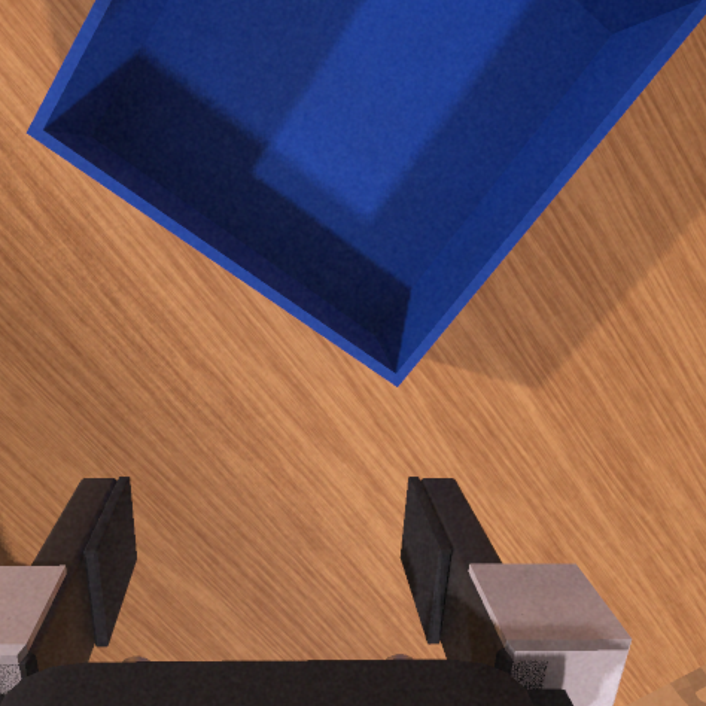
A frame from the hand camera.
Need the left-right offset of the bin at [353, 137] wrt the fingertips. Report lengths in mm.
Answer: 40 mm to the right
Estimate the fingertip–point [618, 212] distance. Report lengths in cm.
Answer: 25.3 cm
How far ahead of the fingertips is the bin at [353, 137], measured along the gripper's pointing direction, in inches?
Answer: 7.0 in
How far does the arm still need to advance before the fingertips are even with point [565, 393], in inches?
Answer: 6.9 in
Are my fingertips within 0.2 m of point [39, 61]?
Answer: no
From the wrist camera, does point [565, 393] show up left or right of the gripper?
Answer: right
